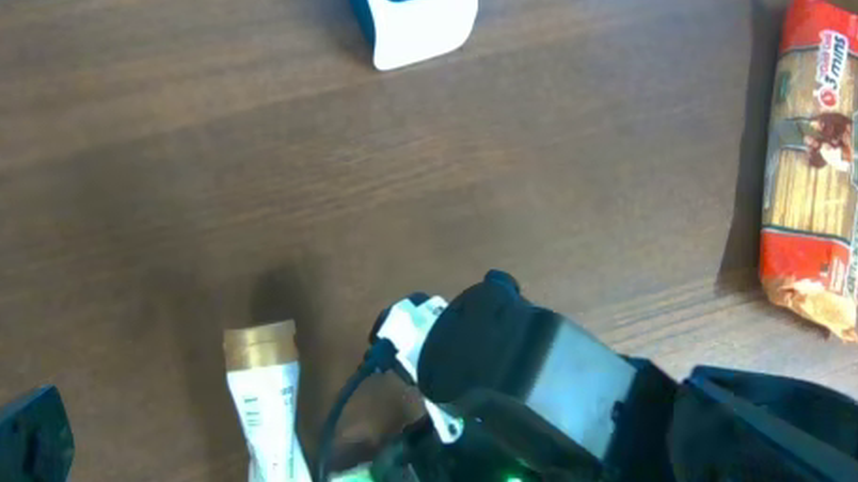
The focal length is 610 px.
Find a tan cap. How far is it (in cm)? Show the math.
Position in the image: (256, 347)
Edges: (224, 350), (293, 341)
Size in the image = √((293 − 224)² + (350 − 341)²) = 70 px
Actual size ≈ 4.4 cm
Depth = focal length × actual size ÷ size in the image = 610 × 4.4 ÷ 70 = 38.3 cm
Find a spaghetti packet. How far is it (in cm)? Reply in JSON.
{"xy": [821, 112], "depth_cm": 53.0}
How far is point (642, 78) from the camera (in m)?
0.56
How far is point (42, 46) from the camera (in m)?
0.48
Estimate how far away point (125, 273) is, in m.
0.44
